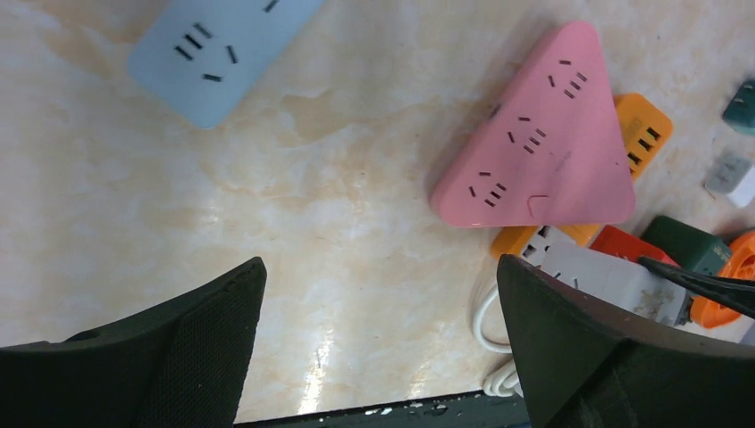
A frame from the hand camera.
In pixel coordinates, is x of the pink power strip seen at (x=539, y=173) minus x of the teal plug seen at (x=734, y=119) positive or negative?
negative
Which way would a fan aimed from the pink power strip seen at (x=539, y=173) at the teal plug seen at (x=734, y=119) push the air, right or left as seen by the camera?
right
